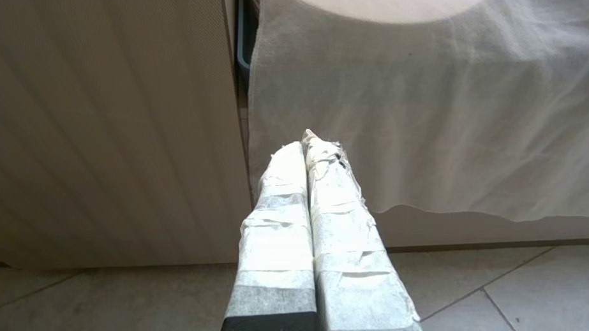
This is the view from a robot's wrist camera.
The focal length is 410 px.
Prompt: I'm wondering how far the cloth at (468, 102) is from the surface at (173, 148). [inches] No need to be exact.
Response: Roughly 11 in in a straight line.

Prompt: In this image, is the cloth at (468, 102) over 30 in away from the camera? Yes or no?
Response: no

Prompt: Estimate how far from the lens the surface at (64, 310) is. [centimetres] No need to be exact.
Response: The surface at (64, 310) sits about 68 cm away.

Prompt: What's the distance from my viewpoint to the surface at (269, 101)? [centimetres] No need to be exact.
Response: 37 cm from the camera.

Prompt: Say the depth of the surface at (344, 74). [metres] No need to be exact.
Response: It's roughly 0.35 m from the lens.

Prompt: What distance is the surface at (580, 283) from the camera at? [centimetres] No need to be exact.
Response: The depth is 73 cm.

